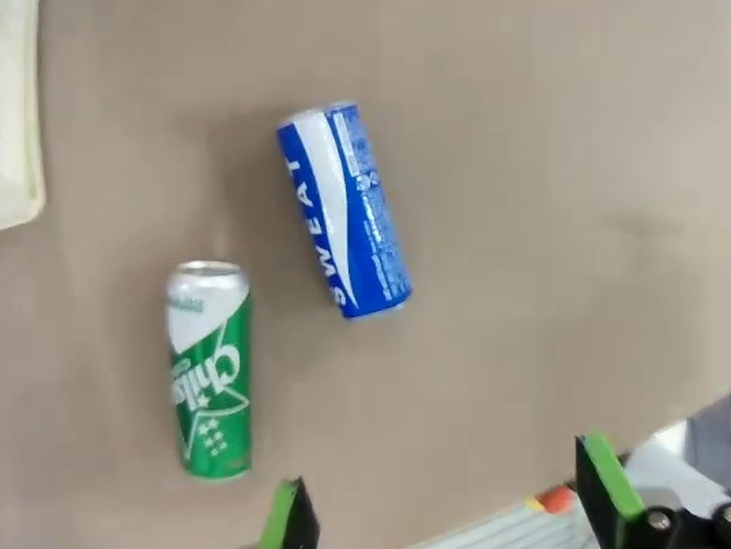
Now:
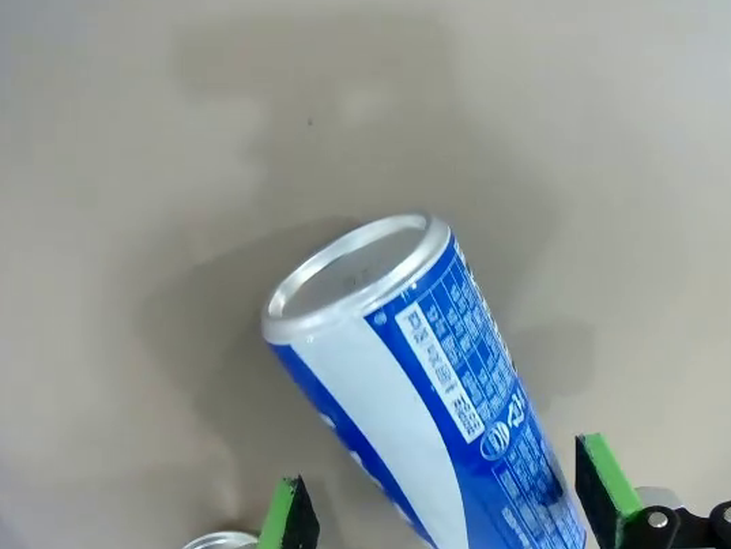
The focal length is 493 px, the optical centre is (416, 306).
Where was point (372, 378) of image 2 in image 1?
[298, 126]
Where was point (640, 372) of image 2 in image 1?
[431, 213]
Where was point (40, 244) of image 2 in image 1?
[164, 74]
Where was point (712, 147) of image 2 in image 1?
[474, 101]
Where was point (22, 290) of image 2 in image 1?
[147, 91]
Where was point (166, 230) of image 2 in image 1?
[222, 82]
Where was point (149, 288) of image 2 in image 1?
[207, 103]
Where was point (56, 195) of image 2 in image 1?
[179, 56]
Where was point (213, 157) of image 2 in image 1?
[248, 59]
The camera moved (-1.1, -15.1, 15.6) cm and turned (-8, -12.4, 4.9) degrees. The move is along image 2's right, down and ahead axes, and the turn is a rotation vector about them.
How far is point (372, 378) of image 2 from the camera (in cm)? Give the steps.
Same point in image 1: (298, 126)
Lens distortion: too large to triangulate
Depth ~ 10.2 cm
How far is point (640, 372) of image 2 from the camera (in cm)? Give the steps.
Same point in image 1: (431, 213)
Lens distortion: too large to triangulate
Depth ~ 18.7 cm
